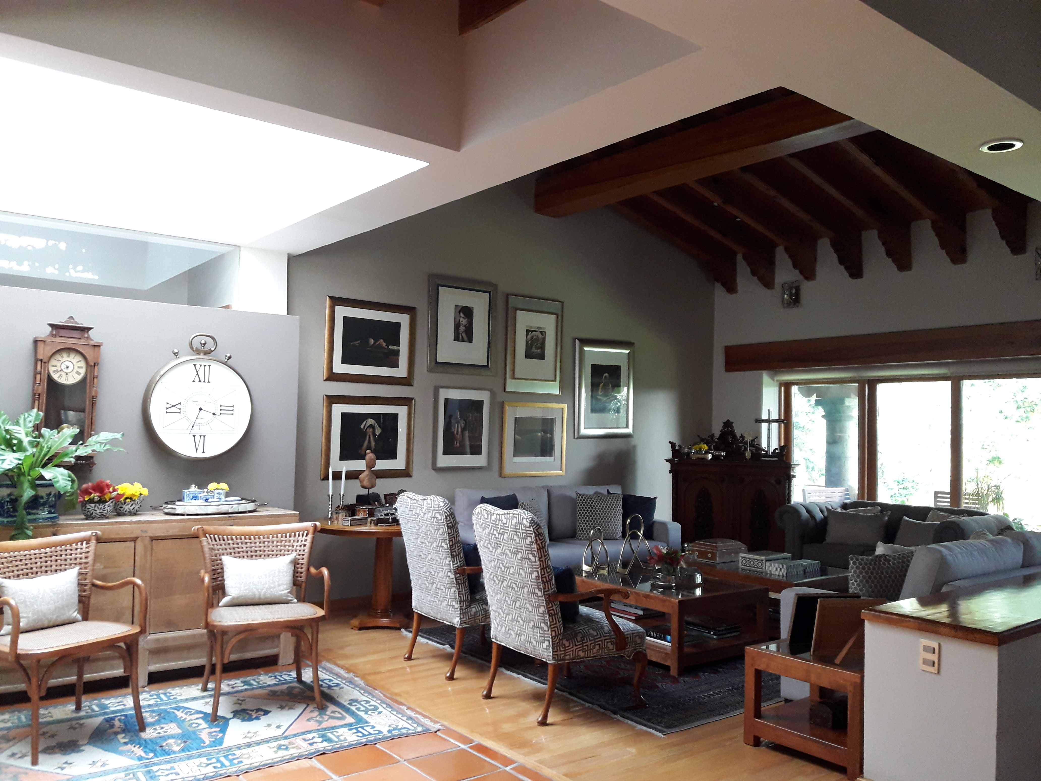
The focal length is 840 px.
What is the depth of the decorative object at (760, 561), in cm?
633.7
